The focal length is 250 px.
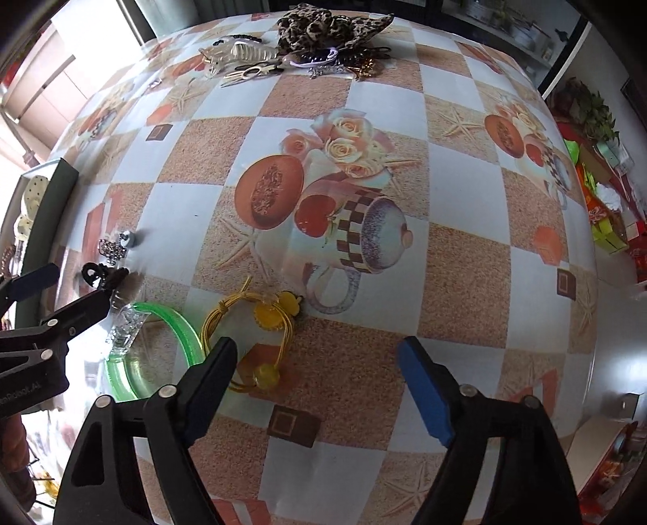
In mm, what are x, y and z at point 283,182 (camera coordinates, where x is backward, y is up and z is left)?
(-143, 56, 20)

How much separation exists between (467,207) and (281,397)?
0.158 meters

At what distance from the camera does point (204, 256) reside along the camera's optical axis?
0.135 meters

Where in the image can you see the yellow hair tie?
(261, 320)

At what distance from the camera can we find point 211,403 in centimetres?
7.7

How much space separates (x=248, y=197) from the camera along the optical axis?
0.142 metres

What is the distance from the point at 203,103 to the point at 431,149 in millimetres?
196

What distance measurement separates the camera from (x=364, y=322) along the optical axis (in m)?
0.124

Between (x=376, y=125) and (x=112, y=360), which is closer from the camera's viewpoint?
(x=112, y=360)

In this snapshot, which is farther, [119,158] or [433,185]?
[119,158]

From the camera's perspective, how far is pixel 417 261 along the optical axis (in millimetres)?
130

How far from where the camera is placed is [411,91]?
0.526 feet

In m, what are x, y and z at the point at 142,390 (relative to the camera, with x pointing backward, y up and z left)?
(-0.119, -0.074, 0.112)

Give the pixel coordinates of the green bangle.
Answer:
[161, 347]

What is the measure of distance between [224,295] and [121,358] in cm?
8.9

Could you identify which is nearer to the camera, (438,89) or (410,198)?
(410,198)

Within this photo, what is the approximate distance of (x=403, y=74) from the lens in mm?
167

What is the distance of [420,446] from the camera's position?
0.108 metres

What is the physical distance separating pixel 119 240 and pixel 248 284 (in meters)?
0.112
